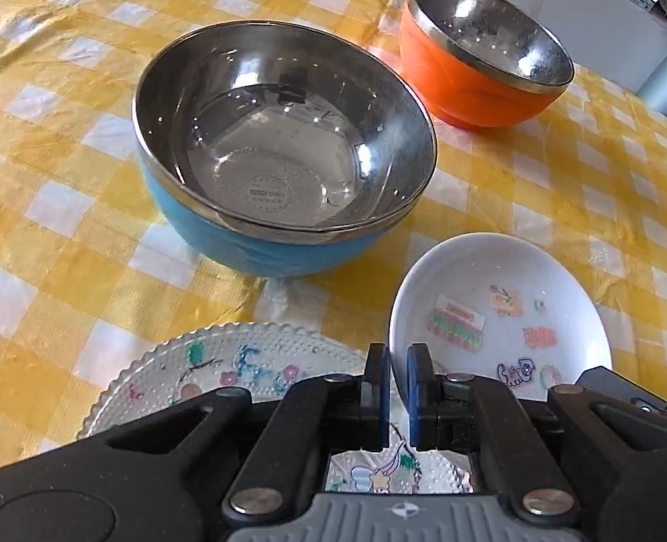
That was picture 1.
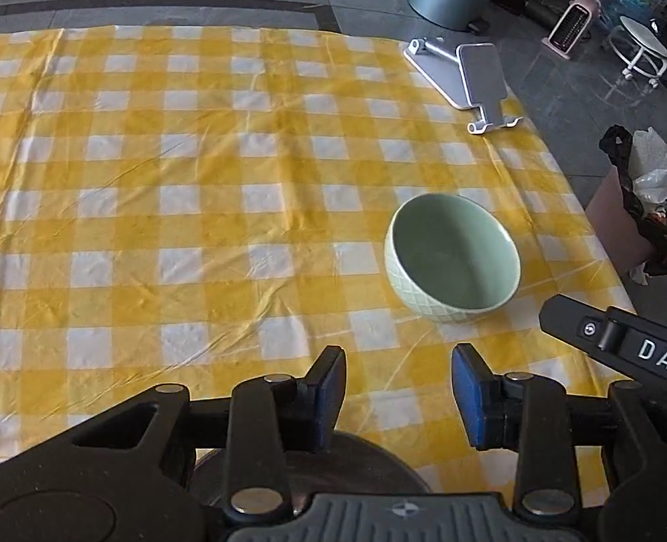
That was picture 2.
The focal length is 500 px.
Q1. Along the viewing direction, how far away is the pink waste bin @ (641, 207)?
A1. 78.2 cm.

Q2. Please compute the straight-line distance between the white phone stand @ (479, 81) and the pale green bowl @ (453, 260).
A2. 22.6 cm.

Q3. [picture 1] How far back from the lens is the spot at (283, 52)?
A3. 22.4 cm.

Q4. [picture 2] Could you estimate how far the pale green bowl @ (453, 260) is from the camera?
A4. 37.2 cm.

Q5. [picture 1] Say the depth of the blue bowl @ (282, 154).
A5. 22.1 cm.

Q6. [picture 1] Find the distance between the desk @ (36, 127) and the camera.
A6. 23.6 cm.

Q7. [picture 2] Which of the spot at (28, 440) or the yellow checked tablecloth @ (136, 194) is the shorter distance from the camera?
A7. The spot at (28, 440).

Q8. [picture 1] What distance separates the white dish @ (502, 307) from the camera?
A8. 18.9 cm.

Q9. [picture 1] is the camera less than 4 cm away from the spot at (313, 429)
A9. No.

